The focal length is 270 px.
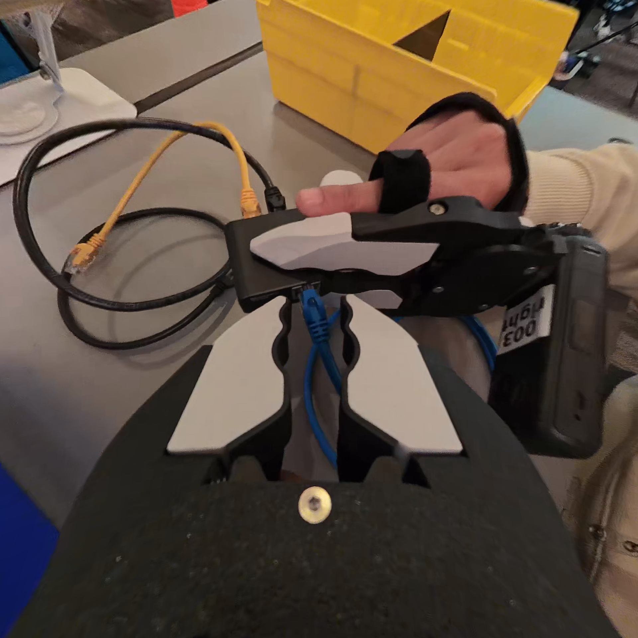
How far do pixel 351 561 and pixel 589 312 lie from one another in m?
0.149

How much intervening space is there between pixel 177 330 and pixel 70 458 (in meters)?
0.109

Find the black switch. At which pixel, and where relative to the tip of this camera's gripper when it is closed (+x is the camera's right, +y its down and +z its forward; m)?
[243,265], offset (-0.039, -0.019, 0.001)

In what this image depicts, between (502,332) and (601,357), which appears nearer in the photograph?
(601,357)

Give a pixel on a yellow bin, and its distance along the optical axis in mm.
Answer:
(379, 69), 251 mm

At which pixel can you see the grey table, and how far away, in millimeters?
(193, 172), 305 millimeters

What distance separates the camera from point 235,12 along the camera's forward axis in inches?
18.62

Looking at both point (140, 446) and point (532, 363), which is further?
point (532, 363)

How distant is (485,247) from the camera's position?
0.123 m

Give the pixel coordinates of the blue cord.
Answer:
(316, 321)

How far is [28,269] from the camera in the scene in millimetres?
243

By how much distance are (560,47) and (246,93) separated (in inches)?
14.91

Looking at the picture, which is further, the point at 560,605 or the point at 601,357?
the point at 601,357

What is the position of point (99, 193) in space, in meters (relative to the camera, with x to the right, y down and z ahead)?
(-0.234, -0.133, 0.285)

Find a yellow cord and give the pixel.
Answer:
(247,200)

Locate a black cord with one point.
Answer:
[274,198]

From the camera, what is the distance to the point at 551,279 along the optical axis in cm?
13.3

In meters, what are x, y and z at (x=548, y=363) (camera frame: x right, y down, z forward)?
(0.098, 0.019, 0.114)

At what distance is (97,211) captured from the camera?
275 millimetres

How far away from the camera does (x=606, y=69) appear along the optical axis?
5.942 feet

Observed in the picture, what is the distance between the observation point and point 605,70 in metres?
1.810

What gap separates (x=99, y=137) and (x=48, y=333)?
0.248 metres

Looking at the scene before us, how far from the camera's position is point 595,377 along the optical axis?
11.1cm
